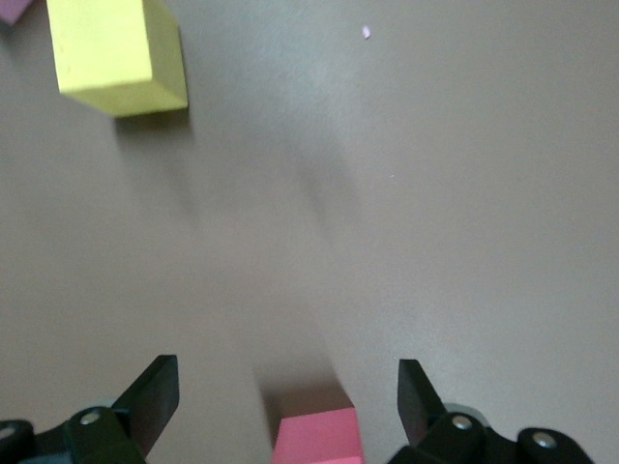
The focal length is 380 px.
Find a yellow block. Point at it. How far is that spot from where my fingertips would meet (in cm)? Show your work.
Where the fingertips would meet: at (289, 377), depth ≈ 16.4 cm
Yellow block: at (117, 47), depth ≈ 22.5 cm
Forward = object depth - fingertip depth = 22.5 - 16.4 = 6.1 cm
Right of the fingertips ≈ -10.8 cm
Down from the fingertips ≈ -17.7 cm
Distance = √(forward² + right² + down²) = √(6.1² + (-10.8)² + (-17.7)²) = 21.6 cm
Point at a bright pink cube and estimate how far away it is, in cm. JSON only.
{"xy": [323, 437], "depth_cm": 26.2}
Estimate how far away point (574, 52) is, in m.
0.268
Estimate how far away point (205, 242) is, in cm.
28.9
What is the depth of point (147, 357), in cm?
29.8
